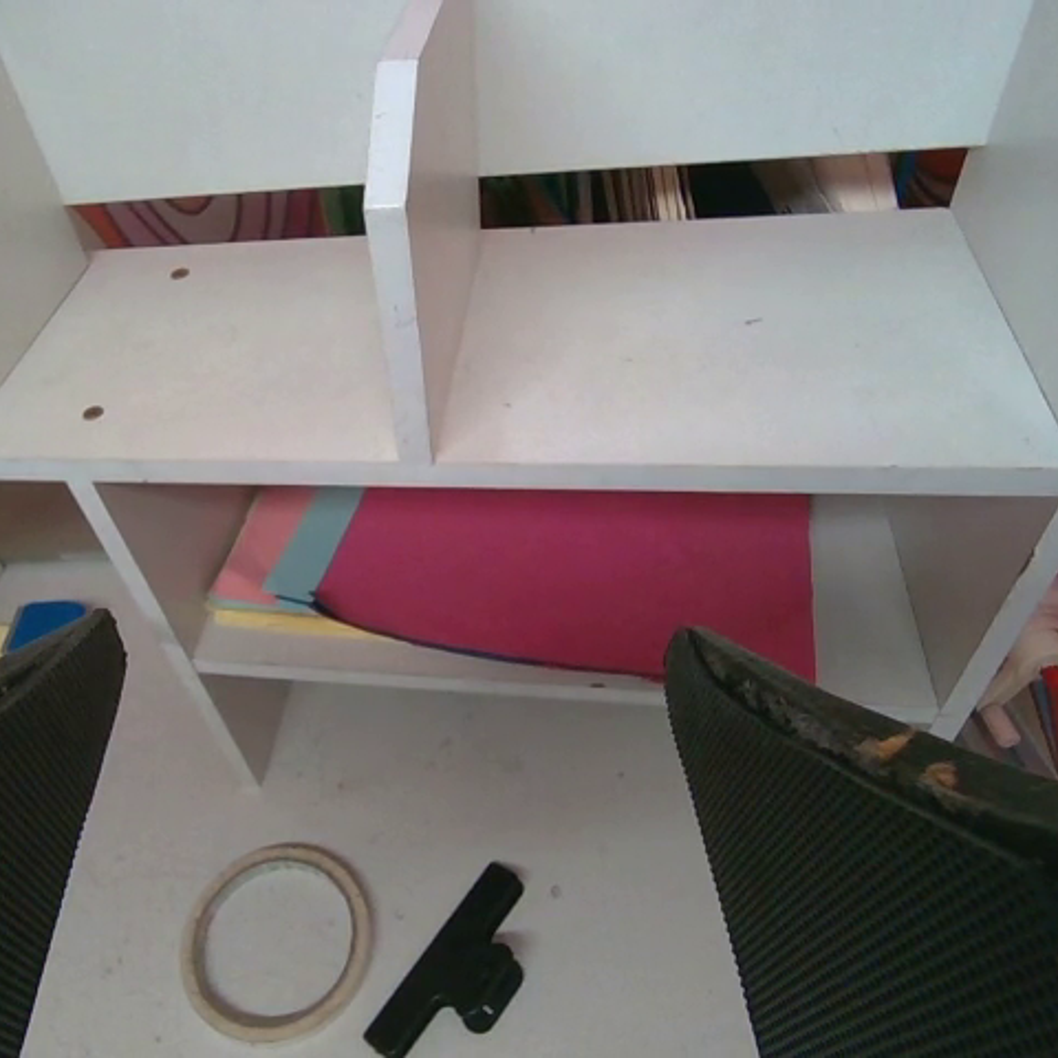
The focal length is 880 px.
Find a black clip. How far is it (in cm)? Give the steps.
Position in the image: (470, 970)
Edge pixels: (428, 949), (506, 1007)
Size in pixels = √((506 − 428)² + (1007 − 949)²) = 97 px
True size ≈ 4.3 cm
Distance = focal length × true size ÷ size in pixels = 880 × 4.3 ÷ 97 = 39.0 cm
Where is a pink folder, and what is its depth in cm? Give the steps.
Position in the image: (543, 578)
Edge pixels: (325, 577), (812, 589)
Size in pixels = √((812 − 325)² + (589 − 577)²) = 487 px
True size ≈ 21.1 cm
Distance = focal length × true size ÷ size in pixels = 880 × 21.1 ÷ 487 = 38.1 cm
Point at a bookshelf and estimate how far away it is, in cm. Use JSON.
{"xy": [891, 364], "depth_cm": 27.9}
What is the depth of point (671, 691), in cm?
15.0
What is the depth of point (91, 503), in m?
0.324
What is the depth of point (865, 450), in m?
0.257
